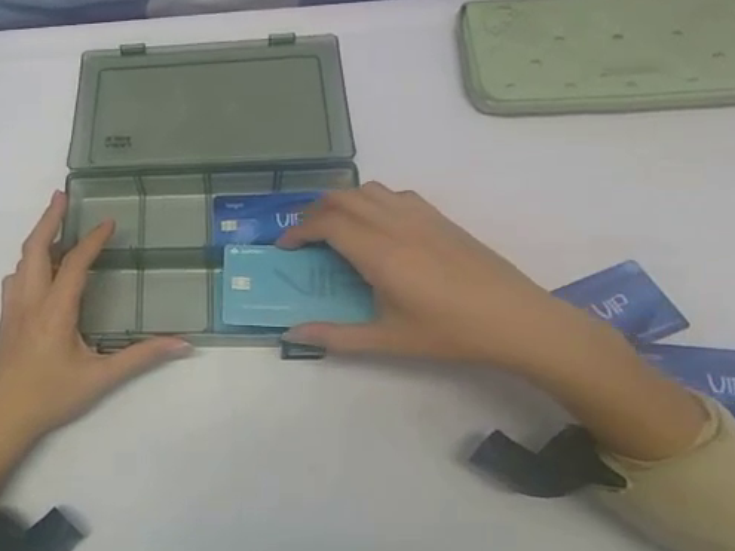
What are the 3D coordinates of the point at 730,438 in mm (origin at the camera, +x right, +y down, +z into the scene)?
(147, 77, 378)

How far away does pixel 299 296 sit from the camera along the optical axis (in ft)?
1.381

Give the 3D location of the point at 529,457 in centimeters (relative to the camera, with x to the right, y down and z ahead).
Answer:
(8.1, 10.7, 43.3)

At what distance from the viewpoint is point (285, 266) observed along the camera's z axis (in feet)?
1.373

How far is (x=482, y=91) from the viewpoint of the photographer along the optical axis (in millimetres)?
542

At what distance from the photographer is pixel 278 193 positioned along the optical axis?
50.3cm

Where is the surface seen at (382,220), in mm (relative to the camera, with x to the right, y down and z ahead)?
(7, -31, 385)

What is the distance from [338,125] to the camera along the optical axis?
0.511 metres

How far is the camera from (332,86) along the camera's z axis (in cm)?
53.0

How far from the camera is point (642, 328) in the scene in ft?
1.668

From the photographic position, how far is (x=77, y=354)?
1.297 ft

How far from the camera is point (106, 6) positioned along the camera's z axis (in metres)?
0.569
